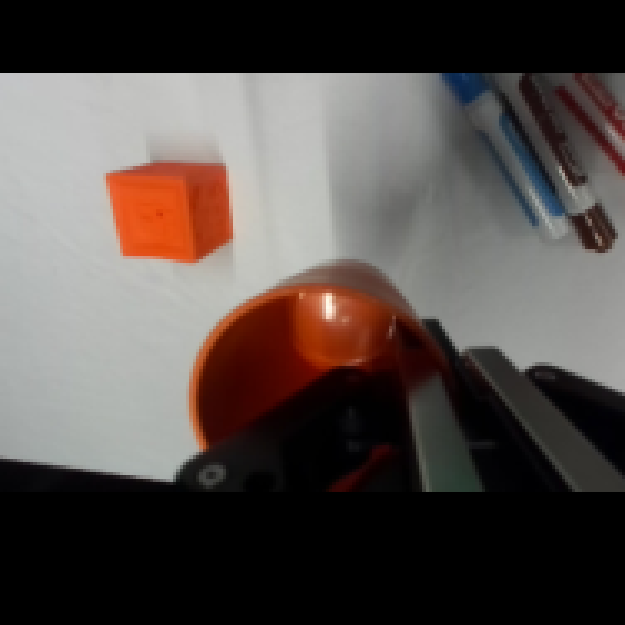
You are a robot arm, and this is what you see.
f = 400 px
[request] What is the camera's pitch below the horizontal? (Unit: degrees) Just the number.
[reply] 58
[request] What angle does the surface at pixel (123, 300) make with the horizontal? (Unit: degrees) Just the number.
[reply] 0
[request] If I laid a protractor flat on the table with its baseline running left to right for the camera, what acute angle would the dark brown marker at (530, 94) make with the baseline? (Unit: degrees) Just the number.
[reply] 53
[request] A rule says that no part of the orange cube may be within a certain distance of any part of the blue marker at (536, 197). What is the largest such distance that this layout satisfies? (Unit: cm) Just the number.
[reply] 15
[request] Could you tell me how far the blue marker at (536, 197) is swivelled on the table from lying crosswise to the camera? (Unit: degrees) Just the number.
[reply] 52
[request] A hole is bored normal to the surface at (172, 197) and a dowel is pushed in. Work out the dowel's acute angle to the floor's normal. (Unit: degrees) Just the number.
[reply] 4
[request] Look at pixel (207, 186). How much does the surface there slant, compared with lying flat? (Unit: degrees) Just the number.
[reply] 89
